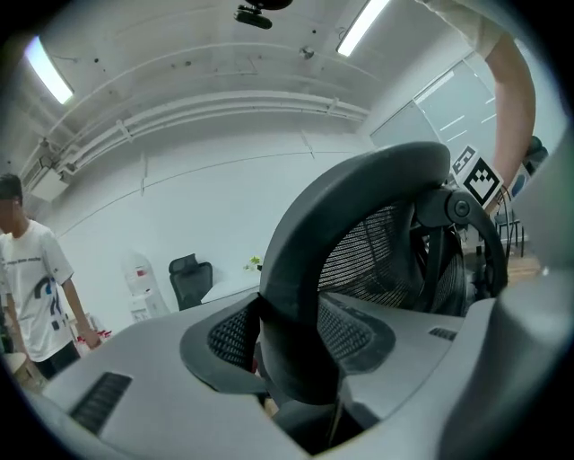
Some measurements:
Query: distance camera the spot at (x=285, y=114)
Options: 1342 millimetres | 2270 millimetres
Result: 2270 millimetres
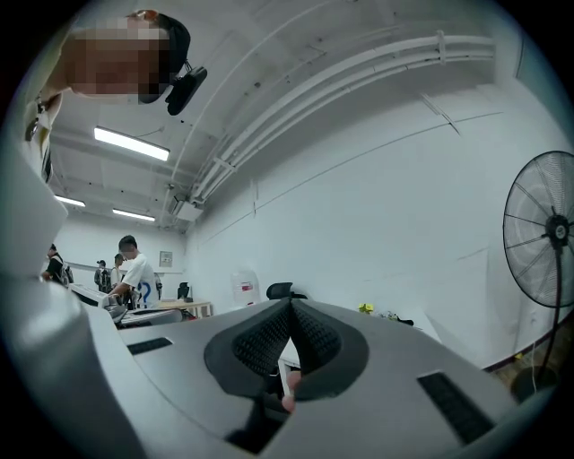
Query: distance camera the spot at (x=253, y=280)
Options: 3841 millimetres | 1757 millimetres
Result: 1757 millimetres
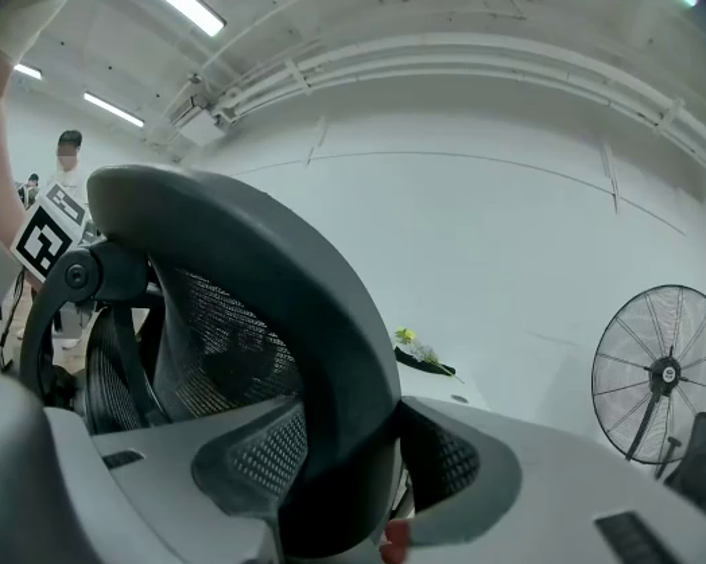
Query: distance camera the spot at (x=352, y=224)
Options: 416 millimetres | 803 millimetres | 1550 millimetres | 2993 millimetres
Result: 1550 millimetres
